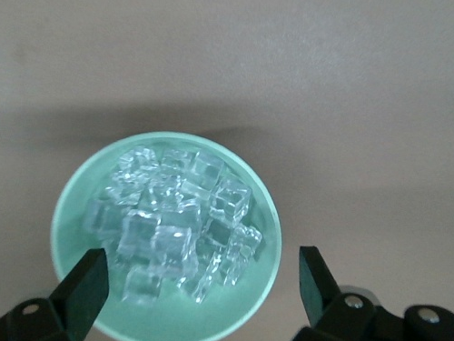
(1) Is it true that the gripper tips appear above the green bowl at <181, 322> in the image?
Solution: yep
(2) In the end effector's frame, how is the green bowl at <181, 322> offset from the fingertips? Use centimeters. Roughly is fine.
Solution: left 2 cm; down 7 cm; forward 6 cm
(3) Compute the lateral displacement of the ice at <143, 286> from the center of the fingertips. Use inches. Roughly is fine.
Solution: left 2 in
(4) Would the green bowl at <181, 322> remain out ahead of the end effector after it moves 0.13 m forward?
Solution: nope
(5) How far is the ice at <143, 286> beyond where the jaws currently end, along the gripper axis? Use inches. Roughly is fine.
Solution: 3 in
